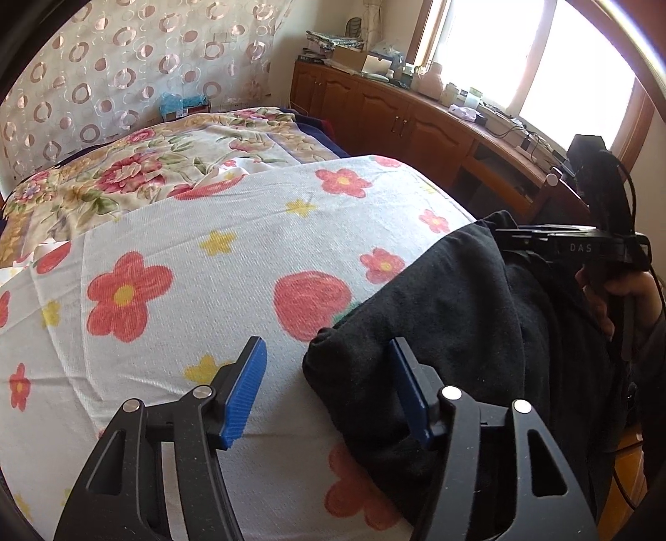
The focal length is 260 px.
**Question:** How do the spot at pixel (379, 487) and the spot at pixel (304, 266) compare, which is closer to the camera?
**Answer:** The spot at pixel (379, 487)

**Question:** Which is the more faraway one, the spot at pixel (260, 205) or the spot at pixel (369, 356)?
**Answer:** The spot at pixel (260, 205)

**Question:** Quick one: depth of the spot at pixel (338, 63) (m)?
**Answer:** 1.206 metres

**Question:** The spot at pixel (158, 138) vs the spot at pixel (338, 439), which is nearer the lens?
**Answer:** The spot at pixel (338, 439)

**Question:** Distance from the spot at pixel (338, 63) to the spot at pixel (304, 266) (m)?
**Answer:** 1.726 metres

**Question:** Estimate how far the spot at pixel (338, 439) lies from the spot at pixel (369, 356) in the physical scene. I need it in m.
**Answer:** 0.044 metres

